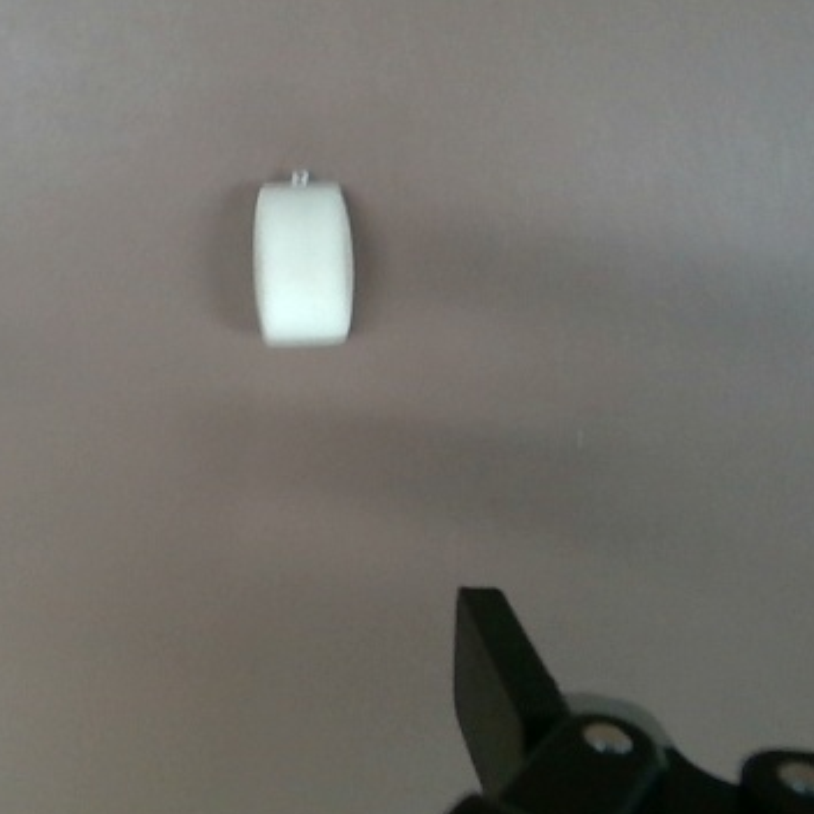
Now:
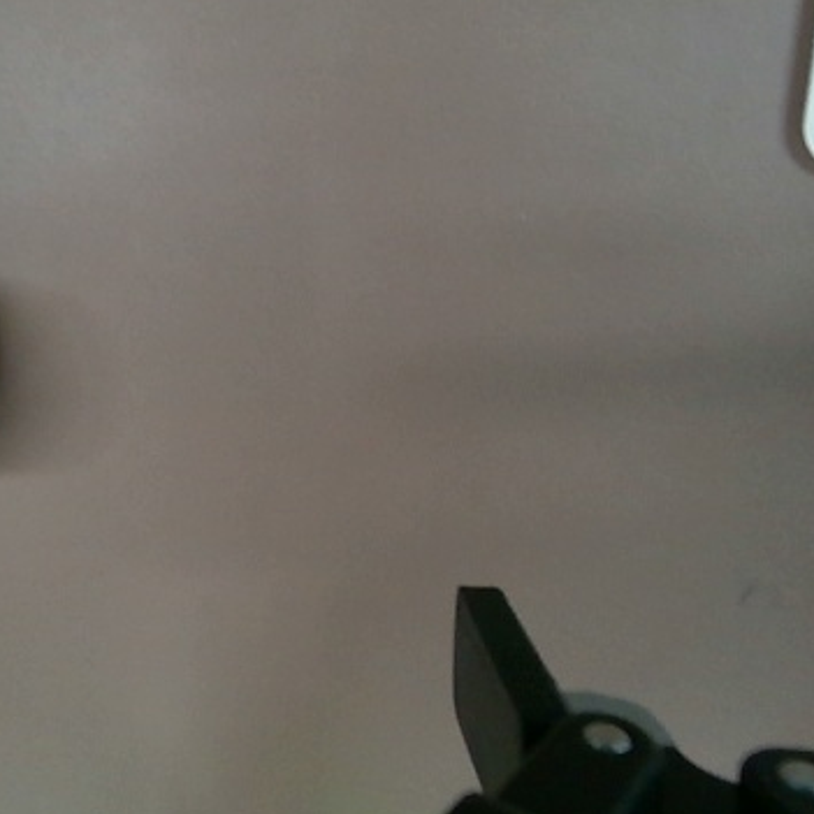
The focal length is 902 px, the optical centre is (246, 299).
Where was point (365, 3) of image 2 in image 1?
[409, 53]
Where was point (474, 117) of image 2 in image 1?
[539, 267]
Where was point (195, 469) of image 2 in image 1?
[1, 708]
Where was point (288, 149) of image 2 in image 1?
[240, 257]
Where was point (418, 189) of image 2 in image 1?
[430, 359]
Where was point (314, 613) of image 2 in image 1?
out of view
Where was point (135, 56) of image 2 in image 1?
[22, 56]
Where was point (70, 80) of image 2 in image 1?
out of view
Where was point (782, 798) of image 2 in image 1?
on the gripper
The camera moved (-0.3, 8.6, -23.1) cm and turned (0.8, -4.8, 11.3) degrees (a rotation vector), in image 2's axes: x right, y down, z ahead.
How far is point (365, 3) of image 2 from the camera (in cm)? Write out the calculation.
In image 1: (409, 53)
Lens distortion: small
Without the rotation = (409, 53) rotated by (-0.8, 4.8, -11.3) degrees = (436, 28)
Disparity in x = 436 - 365 = 71 px
Pixels from centre = 436 - 246 = 190 px
Depth = (focal length × move right - pixels from centre × move ahead) / disparity = (902 × (-0.3) - 190 × (-23.1)) / 71 = (-270.6 - (-4389)) / 71 = 4118.4 / 71 = 58.0 cm
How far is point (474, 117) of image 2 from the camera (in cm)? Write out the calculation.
In image 1: (539, 267)
Lens distortion: small
Without the rotation = (539, 267) rotated by (-0.8, 4.8, -11.3) degrees = (613, 213)
Disparity in x = 613 - 474 = 139 px
Pixels from centre = 613 - 246 = 367 px
Depth = (focal length × move right - pixels from centre × move ahead) / disparity = (902 × (-0.3) - 367 × (-23.1)) / 139 = (-270.6 - (-8477.7)) / 139 = 8207.1 / 139 = 59.0 cm
